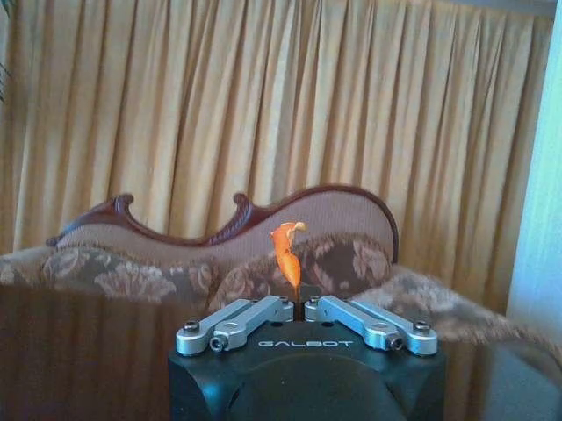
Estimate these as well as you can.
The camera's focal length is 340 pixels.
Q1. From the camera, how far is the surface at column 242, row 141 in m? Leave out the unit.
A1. 2.18

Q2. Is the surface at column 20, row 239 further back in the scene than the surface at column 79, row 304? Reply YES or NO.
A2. YES.

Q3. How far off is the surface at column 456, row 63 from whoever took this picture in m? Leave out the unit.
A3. 2.24

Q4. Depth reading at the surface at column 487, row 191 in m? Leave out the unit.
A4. 2.29

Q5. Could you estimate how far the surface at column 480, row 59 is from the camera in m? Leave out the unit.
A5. 2.24

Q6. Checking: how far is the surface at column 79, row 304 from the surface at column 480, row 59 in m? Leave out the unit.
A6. 2.65

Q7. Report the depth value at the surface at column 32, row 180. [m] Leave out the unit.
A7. 2.14

